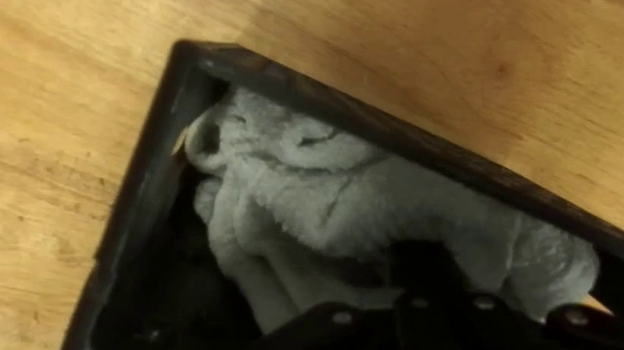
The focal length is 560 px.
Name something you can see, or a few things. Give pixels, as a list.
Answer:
- black basket (126, 231)

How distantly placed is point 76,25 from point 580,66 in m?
0.22

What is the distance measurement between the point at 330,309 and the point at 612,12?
0.20 metres

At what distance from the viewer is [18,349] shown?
0.26m

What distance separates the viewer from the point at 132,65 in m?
0.24

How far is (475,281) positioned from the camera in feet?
0.52

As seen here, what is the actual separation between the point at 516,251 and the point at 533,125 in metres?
0.11

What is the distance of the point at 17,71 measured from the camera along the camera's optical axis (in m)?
0.23

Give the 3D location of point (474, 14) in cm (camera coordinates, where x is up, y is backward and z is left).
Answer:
(6.8, -24.1, -6.9)

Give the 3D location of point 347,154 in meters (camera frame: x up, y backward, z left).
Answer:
(0.007, -0.179, -0.011)

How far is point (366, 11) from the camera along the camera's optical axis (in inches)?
9.38

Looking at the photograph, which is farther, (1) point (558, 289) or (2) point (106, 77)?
(2) point (106, 77)

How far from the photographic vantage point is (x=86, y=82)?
238 millimetres

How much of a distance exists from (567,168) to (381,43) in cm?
10.5

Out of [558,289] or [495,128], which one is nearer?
[558,289]

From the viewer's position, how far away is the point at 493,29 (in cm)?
24.3

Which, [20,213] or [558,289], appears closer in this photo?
[558,289]

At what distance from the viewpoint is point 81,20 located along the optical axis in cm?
23.3
